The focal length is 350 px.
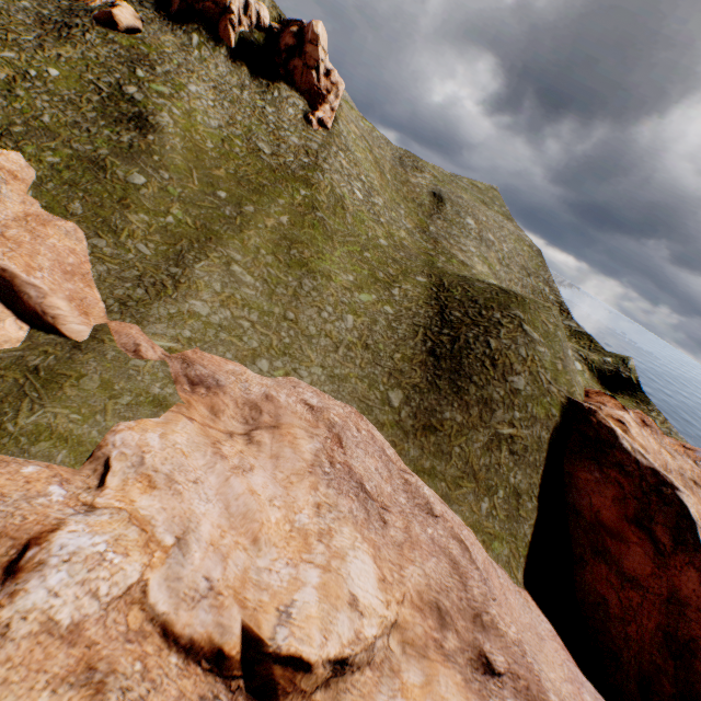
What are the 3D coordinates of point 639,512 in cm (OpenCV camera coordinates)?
(2062, 1155, 2505)

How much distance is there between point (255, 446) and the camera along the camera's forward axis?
1930 centimetres

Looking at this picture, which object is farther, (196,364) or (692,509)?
(692,509)

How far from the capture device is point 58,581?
11.2 m

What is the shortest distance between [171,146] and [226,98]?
1351 cm

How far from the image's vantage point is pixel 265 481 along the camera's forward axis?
58.4 ft

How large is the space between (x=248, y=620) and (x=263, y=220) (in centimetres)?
2900

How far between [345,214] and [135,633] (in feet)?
123

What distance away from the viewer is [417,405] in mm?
26812

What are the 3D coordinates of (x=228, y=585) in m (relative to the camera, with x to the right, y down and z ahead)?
(-4.80, 9.24, 13.78)

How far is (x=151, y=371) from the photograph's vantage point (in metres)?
19.6

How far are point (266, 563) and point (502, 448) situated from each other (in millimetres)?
19480

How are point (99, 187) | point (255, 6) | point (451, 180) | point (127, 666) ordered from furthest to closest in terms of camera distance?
point (451, 180)
point (255, 6)
point (99, 187)
point (127, 666)

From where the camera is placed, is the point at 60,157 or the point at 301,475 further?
the point at 60,157

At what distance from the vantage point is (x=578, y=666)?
2092 cm

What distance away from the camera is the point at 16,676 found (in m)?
9.54

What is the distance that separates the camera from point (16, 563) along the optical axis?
11.4m

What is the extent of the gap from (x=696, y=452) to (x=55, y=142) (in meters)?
62.2

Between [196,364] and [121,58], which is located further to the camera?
[121,58]

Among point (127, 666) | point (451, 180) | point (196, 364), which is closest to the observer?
point (127, 666)

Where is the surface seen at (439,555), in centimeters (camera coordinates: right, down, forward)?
(488, 1123, 1917)

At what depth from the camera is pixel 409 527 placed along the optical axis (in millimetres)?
19422

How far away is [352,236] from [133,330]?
79.3ft
